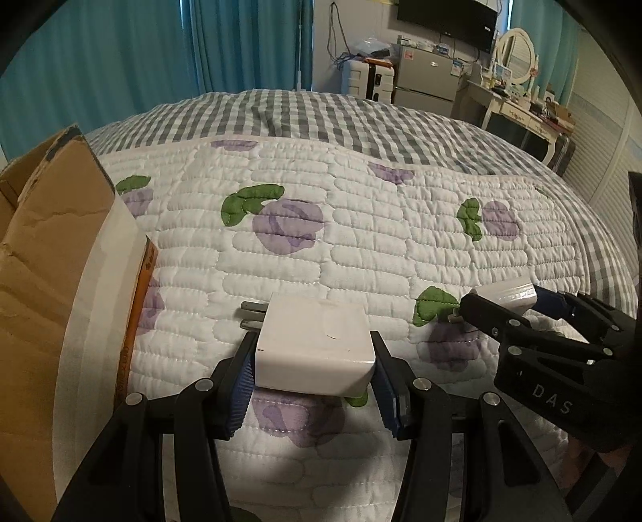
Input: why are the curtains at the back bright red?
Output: they're not red, they're teal
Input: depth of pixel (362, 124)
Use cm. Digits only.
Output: 24.6
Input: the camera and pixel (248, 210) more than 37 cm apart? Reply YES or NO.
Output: NO
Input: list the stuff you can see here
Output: there's a bed with a floral quilt and checked cover, a cardboard box, black grippers, white plug-like items, curtains, a small fridge, a suitcase, a tv and a dressing table with a mirror.
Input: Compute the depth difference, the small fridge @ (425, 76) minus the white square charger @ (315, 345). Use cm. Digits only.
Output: 89.2
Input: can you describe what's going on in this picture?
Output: black robot grippers are working over a bed, with one holding a white, boxy plug-like item above a quilted cover. an open cardboard box sits on the left. behind the bed there are teal curtains, a small fridge, and a dressing table with a mirror.
